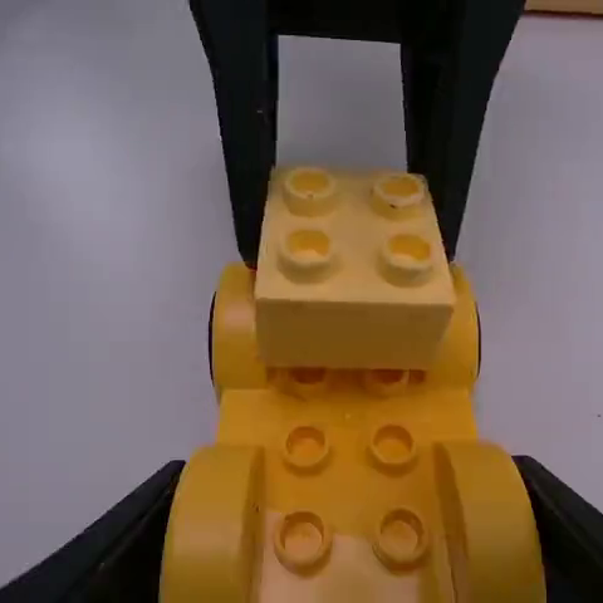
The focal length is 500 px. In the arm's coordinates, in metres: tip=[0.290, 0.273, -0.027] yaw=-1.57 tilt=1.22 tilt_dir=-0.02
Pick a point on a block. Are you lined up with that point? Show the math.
Block: pixel (353, 289)
Where the gripper would land if lowered vertically: (355, 487)
Gap right in the picture: about -0.002 m
Gap up in the picture: about 0.017 m
Picture right, in the arm's axes = (cos(yaw), sin(yaw)) = (cos(-1.57), sin(-1.57)) = (0.001, -1.000)
Picture up, in the arm's axes = (-sin(yaw), cos(yaw)) = (1.000, 0.001)
Move = gap right * picture right + gap up * picture up = -0.002 * (0.001, -1.000) + 0.017 * (1.000, 0.001) = (0.017, 0.002) m
New position = tip + move = (0.290, 0.273) + (0.017, 0.002) = (0.307, 0.275) m
Distance to move = sqrt(0.017^2 + 0.002^2) = 0.017 m
Lined up (within 0.02 m)? 0.017 < 0.02, so yes
